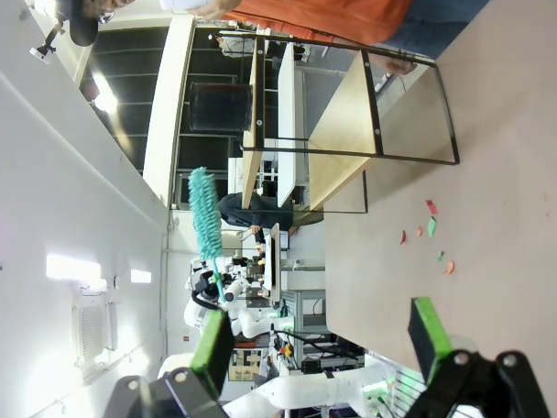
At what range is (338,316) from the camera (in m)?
1.17

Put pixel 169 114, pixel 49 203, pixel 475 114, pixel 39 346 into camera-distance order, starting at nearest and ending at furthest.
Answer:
pixel 475 114
pixel 39 346
pixel 49 203
pixel 169 114

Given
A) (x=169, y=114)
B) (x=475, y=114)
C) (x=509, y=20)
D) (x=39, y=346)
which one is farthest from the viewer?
(x=169, y=114)

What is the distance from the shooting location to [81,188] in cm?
295.1

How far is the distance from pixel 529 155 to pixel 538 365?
27.2 centimetres

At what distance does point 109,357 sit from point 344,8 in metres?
4.03

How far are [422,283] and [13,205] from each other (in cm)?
249.5

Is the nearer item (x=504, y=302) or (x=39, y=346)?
(x=504, y=302)

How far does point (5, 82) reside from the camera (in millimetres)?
1592

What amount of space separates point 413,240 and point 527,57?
0.44 metres

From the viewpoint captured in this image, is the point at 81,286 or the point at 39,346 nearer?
the point at 39,346

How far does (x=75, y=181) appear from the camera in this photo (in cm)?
281.0

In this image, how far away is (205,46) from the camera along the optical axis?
19.221 ft

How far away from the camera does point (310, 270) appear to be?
3.48 meters

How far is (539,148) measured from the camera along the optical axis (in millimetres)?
328

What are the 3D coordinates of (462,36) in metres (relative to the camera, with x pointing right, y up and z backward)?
(0.320, 0.303, -0.466)

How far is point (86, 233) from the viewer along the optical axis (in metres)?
3.05

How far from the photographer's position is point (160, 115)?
18.213 feet

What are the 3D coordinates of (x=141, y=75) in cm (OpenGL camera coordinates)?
(-252.0, 248.2, -550.1)

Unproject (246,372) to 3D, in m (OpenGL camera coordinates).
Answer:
(-0.352, -1.828, -3.428)

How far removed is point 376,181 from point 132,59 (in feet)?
20.17

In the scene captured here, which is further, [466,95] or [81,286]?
[81,286]

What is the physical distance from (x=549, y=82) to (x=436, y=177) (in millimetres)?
309
